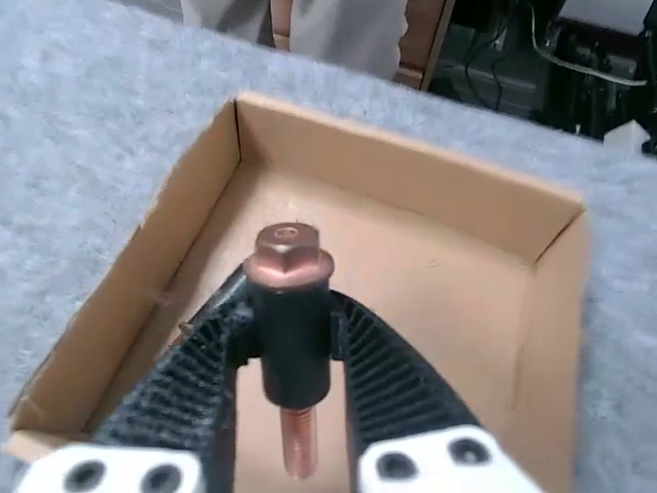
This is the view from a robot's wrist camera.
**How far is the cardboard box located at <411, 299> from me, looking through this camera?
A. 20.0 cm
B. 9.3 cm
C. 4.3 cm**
A

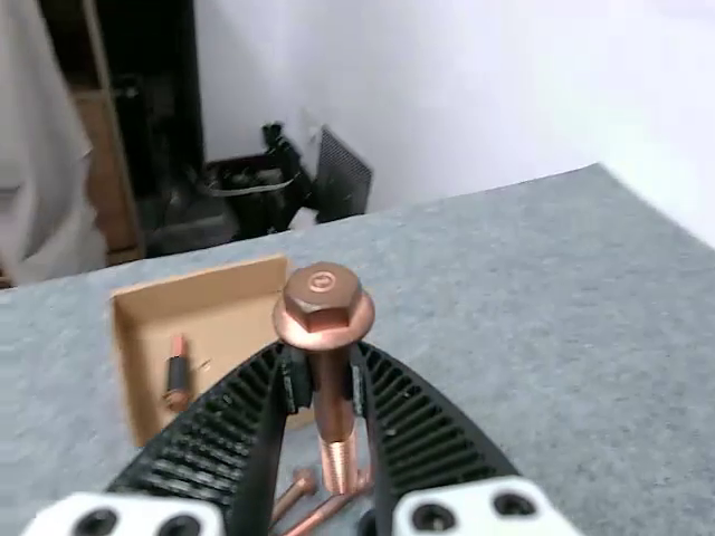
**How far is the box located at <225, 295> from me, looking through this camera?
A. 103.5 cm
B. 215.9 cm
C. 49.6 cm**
C

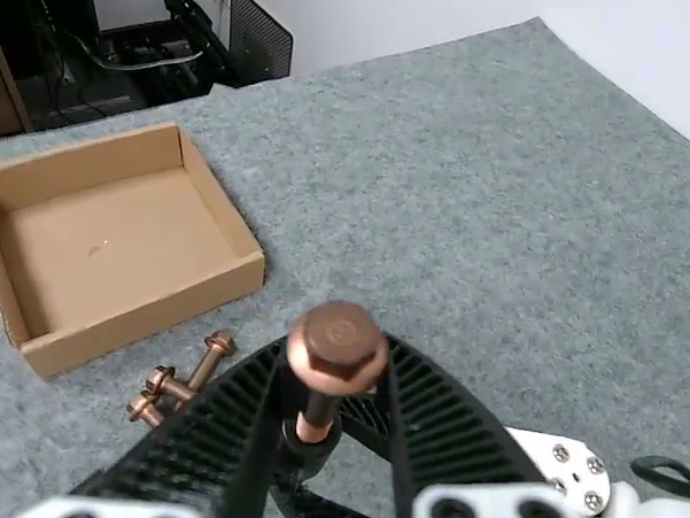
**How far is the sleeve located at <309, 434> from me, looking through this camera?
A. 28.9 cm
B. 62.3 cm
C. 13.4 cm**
C

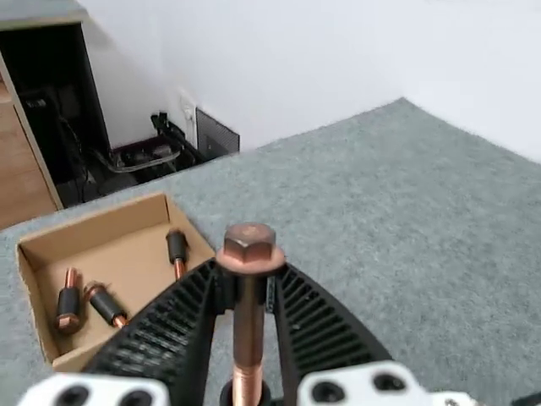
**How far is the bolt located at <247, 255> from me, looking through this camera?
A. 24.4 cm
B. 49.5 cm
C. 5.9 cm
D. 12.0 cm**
D

